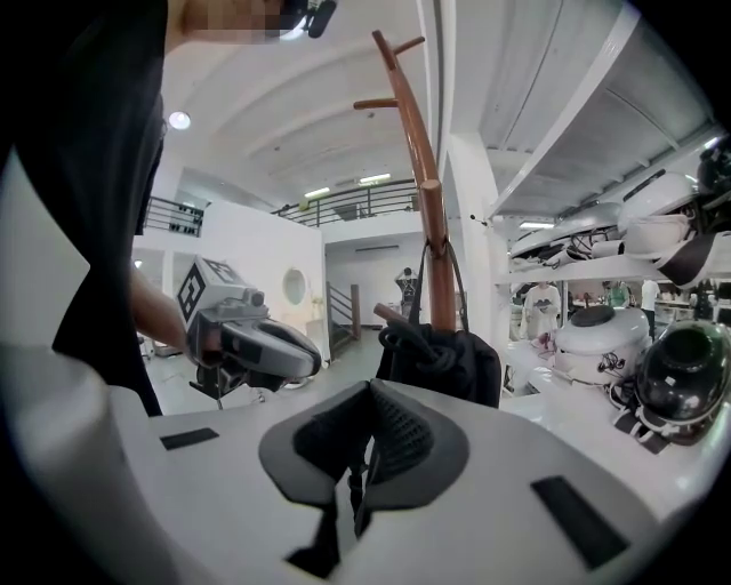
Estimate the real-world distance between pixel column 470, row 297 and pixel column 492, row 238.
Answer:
48.9 cm.
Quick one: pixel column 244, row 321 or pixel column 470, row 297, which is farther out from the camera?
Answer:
Pixel column 470, row 297.
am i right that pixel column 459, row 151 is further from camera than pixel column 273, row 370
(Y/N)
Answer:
Y.
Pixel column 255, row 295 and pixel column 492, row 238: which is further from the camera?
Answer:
Pixel column 492, row 238.
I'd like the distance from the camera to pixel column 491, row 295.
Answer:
104.5 cm.
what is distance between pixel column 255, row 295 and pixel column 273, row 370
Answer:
11.9 cm.
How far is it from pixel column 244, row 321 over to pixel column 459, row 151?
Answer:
181.9 cm.
